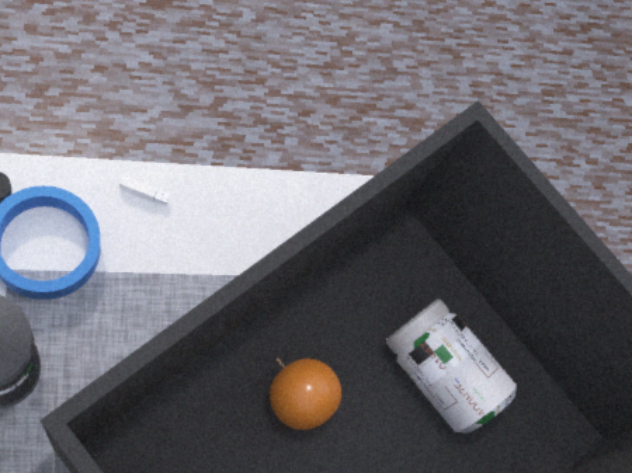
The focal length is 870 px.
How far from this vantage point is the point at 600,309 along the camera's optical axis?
695 millimetres

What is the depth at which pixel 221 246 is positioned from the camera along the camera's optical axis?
0.776 metres

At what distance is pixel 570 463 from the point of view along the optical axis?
30.73 inches

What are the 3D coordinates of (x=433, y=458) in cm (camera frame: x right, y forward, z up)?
(10.1, 75.2, -19.2)

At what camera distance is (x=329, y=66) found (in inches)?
72.52

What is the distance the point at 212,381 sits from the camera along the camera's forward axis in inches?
28.69

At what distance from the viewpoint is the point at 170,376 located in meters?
0.711

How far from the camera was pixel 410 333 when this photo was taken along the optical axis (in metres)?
0.727

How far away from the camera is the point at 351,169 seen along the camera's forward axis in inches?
69.78

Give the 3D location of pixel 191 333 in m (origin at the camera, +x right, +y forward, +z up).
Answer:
(-0.084, 0.580, -0.066)

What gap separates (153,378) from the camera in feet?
2.105
